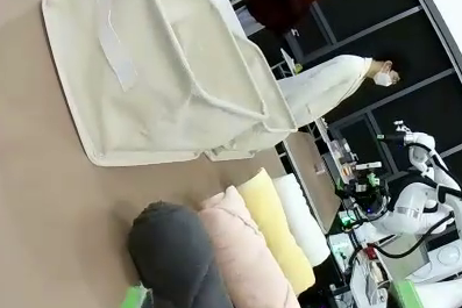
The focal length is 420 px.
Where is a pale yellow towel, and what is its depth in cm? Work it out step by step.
Position in the image: (258, 193)
Edges: (251, 179), (307, 286)
Size in the image = sqrt((307 - 251)**2 + (286 - 179)**2) = 121 px
Actual size ~ 20.3 cm
Distance from the camera = focal length * actual size / size in the image = 420 * 20.3 / 121 = 70.5 cm
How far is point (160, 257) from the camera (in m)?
0.371
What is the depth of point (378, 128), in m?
4.273
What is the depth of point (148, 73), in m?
0.378
